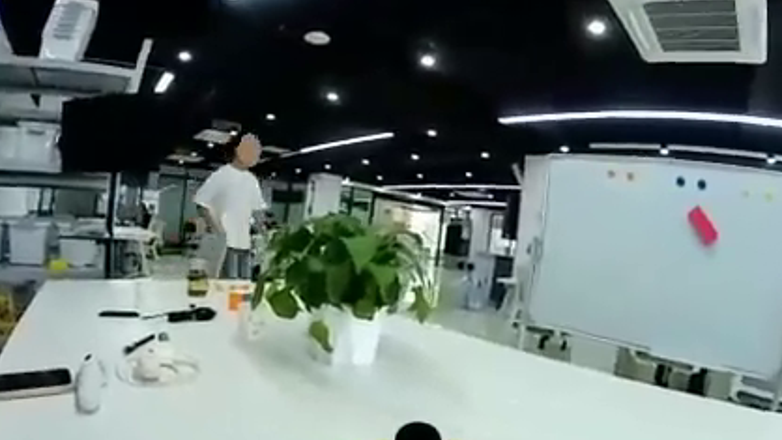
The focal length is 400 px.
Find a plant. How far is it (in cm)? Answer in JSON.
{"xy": [335, 261], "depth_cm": 70.1}
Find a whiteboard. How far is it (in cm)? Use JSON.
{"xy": [627, 276], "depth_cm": 109.0}
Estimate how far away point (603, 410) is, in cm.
65.0
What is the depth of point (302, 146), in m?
4.94
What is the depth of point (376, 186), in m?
5.17
